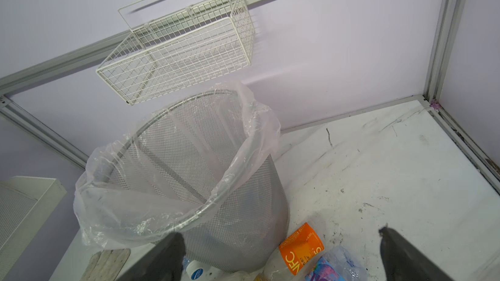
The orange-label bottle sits 13.3 inches from the gripper's fingertips.
